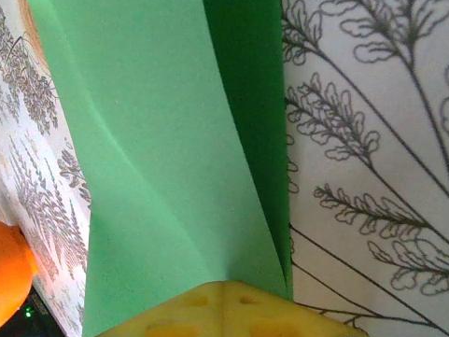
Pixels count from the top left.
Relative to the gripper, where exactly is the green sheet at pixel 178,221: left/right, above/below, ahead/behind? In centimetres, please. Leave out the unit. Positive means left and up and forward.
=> [1.3, 1.5, 1.2]
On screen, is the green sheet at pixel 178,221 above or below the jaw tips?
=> above
